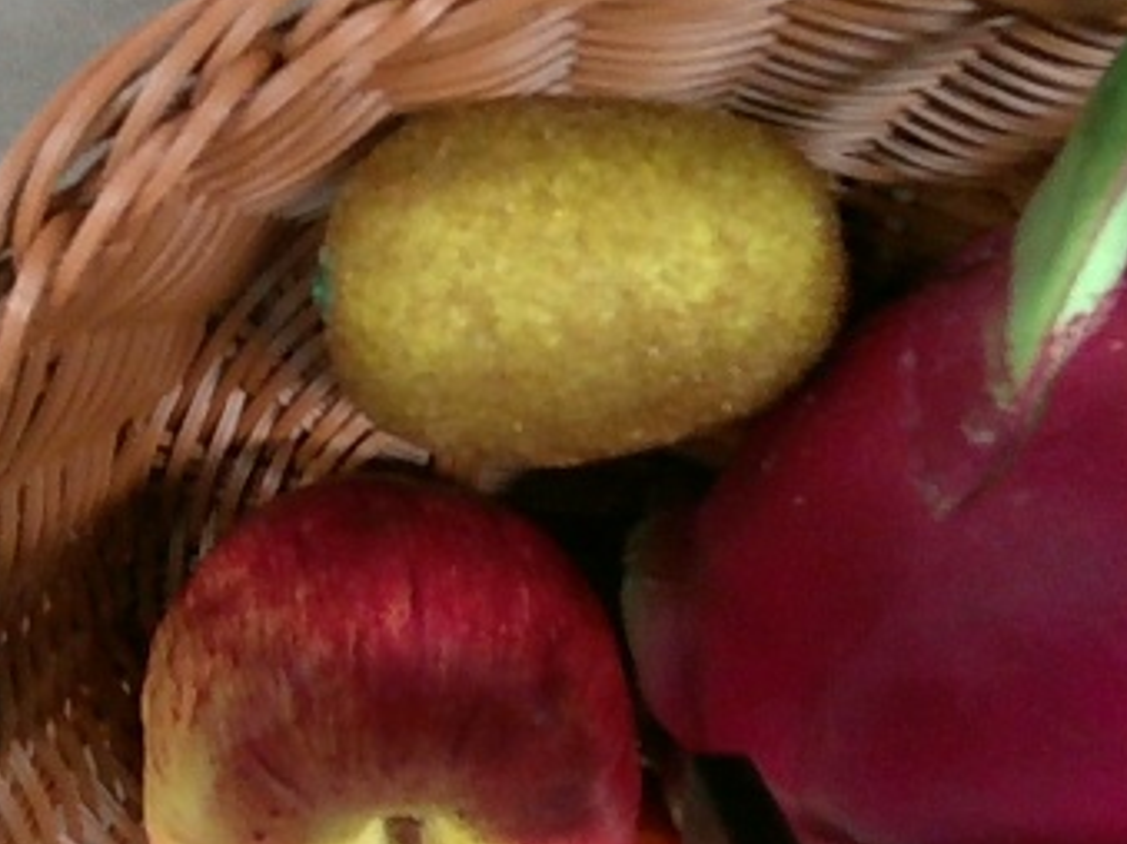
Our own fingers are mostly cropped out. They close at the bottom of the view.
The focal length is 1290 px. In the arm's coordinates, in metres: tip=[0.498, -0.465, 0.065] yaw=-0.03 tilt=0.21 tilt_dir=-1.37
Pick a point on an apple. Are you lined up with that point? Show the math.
Apple: at (387, 706)
Spot straight below the gripper: (305, 826)
Gap right in the image: about 0.010 m
Gap up in the image: about 0.020 m
Image right, in the arm's axes = (cos(yaw), sin(yaw)) = (cos(-0.03), sin(-0.03)) = (1.000, -0.030)
Image up, in the arm's axes = (-sin(yaw), cos(yaw)) = (0.030, 1.000)
Move = gap right * image right + gap up * image up = 0.010 * (1.000, -0.030) + 0.020 * (0.030, 1.000) = (0.011, 0.020) m
Goal = tip + move = (0.498, -0.465) + (0.011, 0.020) = (0.509, -0.445) m
Distance to move = sqrt(0.011^2 + 0.020^2) = 0.023 m
Lined up (within 0.02 m)? 0.023 >= 0.02, so no
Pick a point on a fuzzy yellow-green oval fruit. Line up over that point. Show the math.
Fuzzy yellow-green oval fruit: at (563, 277)
Spot straight below the gripper: (305, 826)
Gap right in the image: about 0.031 m
Gap up in the image: about 0.071 m
Image right, in the arm's axes = (cos(yaw), sin(yaw)) = (cos(-0.03), sin(-0.03)) = (1.000, -0.030)
Image up, in the arm's axes = (-sin(yaw), cos(yaw)) = (0.030, 1.000)
Move = gap right * image right + gap up * image up = 0.031 * (1.000, -0.030) + 0.071 * (0.030, 1.000) = (0.033, 0.070) m
Goal = tip + move = (0.498, -0.465) + (0.033, 0.070) = (0.531, -0.395) m
Distance to move = sqrt(0.033^2 + 0.070^2) = 0.077 m
Lined up already (within 0.02 m)? 0.077 >= 0.02, so no
